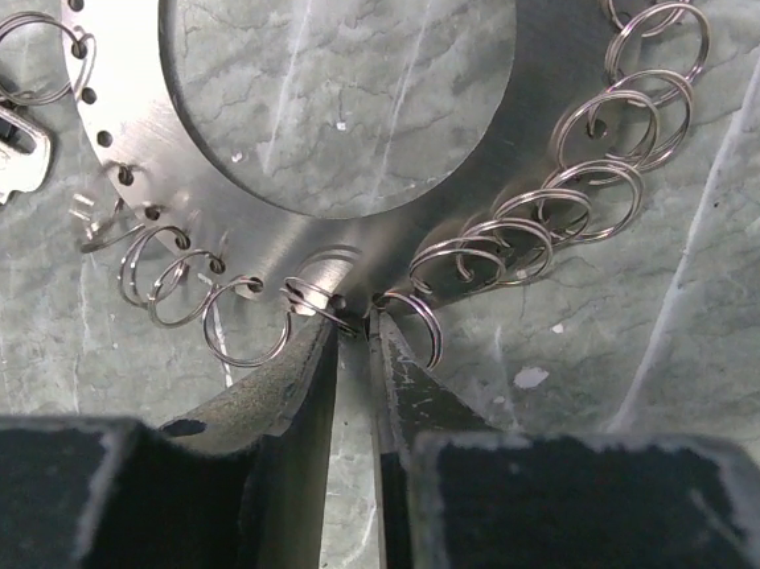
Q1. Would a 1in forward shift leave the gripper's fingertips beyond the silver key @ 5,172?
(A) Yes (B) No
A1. B

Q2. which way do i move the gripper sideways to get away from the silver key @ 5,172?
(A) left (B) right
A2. B

